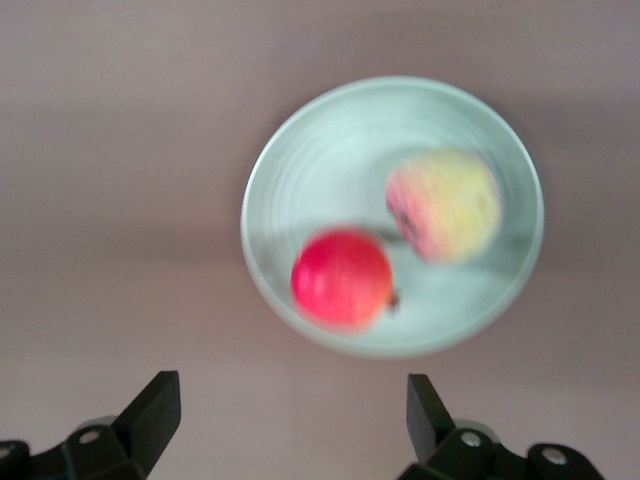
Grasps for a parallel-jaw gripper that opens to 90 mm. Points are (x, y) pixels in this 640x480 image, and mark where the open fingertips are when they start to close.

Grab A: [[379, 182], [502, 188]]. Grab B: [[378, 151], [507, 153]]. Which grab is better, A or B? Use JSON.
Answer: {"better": "A", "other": "slips"}

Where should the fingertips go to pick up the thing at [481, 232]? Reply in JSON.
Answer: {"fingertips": [[386, 230], [503, 166]]}

